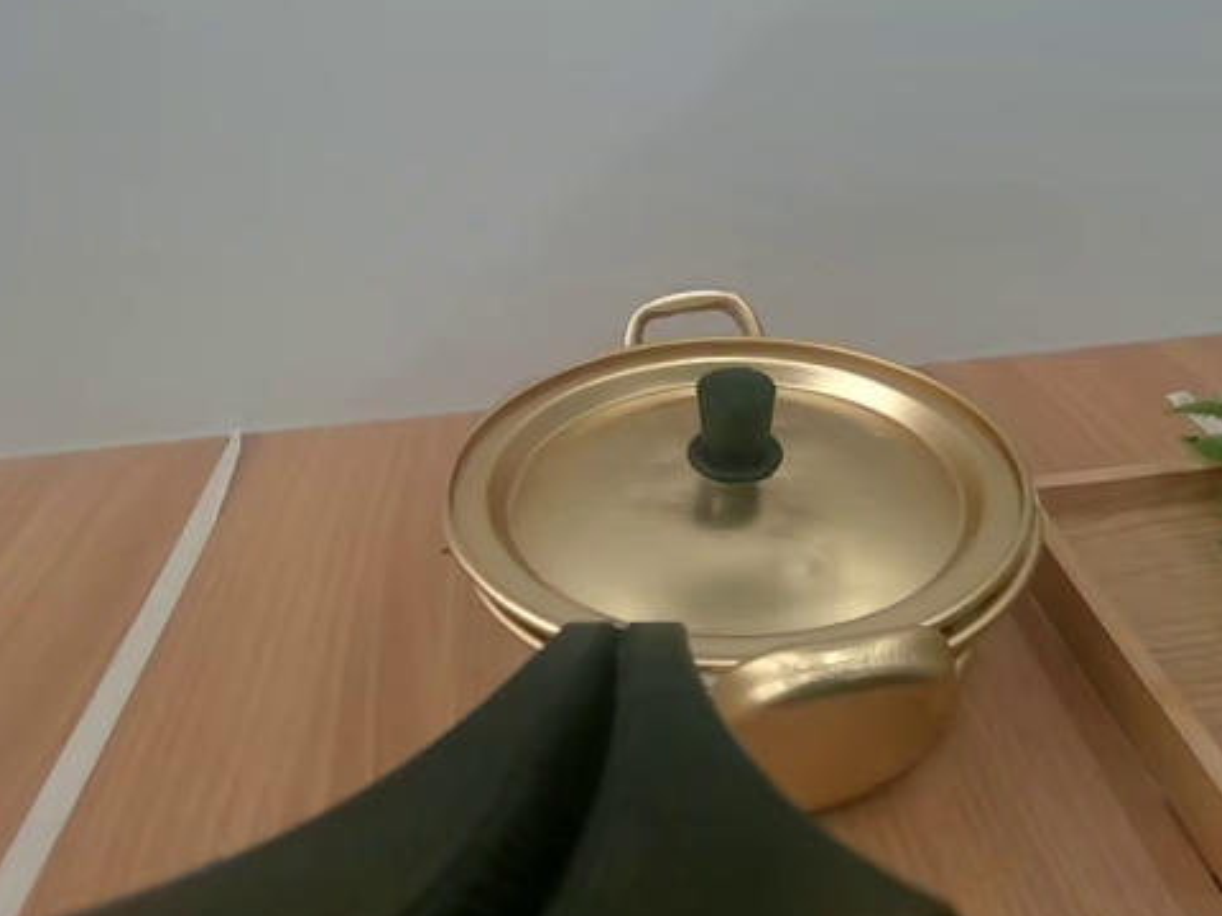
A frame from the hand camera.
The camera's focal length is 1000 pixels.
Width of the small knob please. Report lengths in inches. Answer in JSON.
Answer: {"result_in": 0.8}
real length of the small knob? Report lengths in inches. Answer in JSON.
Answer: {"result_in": 1.3}
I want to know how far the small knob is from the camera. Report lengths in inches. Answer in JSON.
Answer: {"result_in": 11.0}
